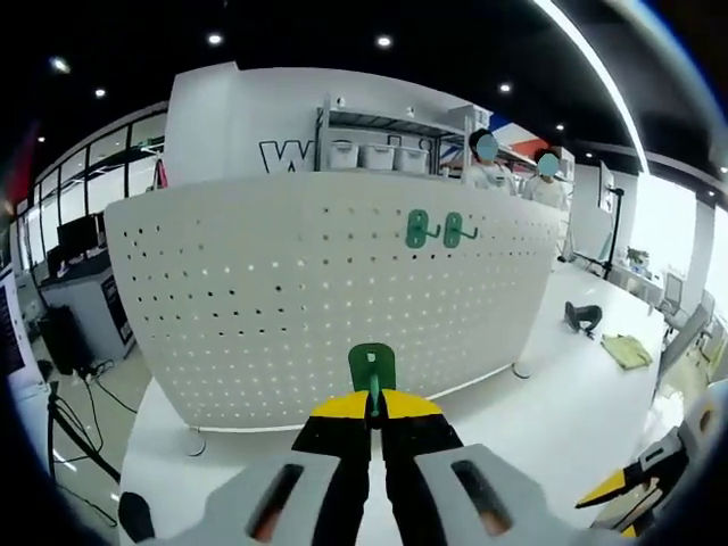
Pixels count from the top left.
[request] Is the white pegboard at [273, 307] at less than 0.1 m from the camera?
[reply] no
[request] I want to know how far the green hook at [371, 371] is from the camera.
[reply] roughly 0.125 m
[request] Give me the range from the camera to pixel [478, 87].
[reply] roughly 2.310 m
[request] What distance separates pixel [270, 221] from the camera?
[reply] roughly 0.210 m
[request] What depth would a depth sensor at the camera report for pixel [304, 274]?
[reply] roughly 0.242 m
